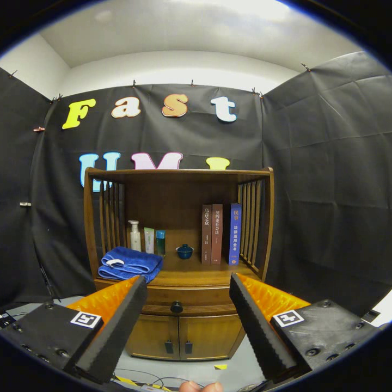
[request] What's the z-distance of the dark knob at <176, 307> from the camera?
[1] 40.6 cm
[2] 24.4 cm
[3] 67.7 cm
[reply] 1
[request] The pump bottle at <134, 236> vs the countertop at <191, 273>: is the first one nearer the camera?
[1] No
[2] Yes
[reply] 1
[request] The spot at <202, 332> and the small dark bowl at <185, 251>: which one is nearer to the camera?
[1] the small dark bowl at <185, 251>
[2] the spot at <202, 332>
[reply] 2
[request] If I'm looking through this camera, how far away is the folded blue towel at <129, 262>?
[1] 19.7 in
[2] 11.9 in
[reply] 1
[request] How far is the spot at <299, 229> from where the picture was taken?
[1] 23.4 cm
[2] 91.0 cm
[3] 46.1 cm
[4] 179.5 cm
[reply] 2
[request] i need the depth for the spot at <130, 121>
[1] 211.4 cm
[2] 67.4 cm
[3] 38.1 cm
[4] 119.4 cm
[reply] 4
